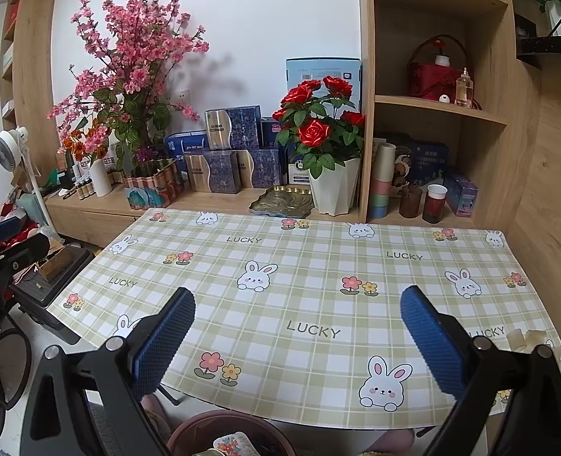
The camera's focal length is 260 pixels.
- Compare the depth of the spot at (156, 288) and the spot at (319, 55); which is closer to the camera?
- the spot at (156, 288)
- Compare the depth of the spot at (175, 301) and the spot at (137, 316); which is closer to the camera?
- the spot at (175, 301)
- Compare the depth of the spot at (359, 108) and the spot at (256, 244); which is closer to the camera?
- the spot at (256, 244)
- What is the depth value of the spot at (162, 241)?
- 70 centimetres
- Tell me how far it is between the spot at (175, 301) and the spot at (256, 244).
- 56 centimetres
